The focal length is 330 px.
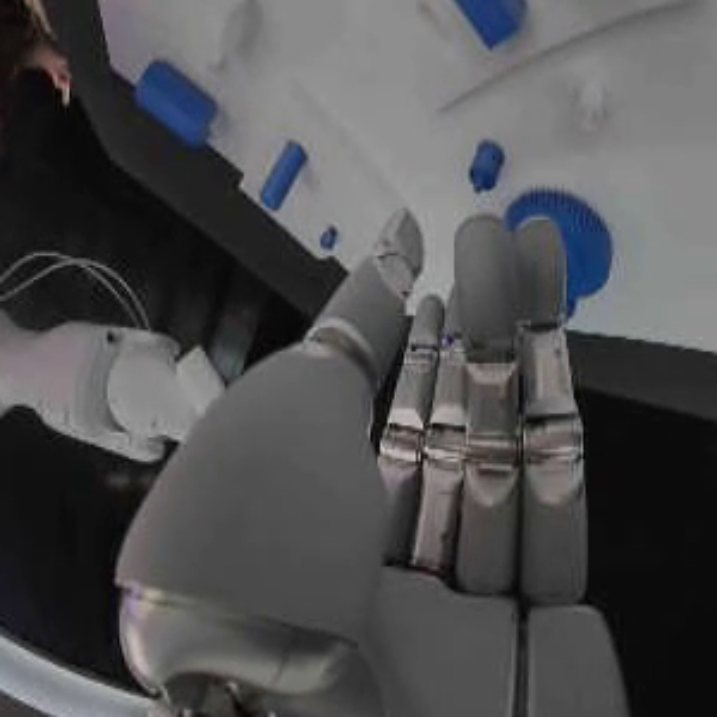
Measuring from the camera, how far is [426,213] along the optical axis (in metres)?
0.209

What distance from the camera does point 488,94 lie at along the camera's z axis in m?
0.116

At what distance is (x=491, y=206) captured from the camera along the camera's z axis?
0.562ft

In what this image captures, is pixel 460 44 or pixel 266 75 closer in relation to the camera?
pixel 460 44

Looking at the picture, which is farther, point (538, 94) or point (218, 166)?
point (218, 166)

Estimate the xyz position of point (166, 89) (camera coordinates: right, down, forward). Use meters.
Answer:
(-0.138, -0.159, 0.183)

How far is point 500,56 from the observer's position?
93 millimetres

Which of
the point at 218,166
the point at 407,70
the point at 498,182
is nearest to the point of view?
the point at 407,70

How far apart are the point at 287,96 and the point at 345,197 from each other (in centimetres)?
7.5

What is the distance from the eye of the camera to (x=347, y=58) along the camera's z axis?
13.5 centimetres

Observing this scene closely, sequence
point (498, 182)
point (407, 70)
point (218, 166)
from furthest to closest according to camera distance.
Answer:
1. point (218, 166)
2. point (498, 182)
3. point (407, 70)

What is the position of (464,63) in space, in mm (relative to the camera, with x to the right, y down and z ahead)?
(42, -92, 105)

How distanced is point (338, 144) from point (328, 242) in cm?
8.3

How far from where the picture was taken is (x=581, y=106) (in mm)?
95

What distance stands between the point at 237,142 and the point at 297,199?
6.7cm

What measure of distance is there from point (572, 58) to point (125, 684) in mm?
2052

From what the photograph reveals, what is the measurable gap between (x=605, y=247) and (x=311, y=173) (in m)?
0.186

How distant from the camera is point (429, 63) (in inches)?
4.47

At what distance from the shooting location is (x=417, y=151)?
16.8cm

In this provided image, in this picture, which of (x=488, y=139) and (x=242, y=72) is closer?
(x=488, y=139)

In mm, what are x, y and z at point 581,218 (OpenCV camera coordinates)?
(109, -55, 133)

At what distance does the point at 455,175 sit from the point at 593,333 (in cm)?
14.0

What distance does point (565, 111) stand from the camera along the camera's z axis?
101 mm
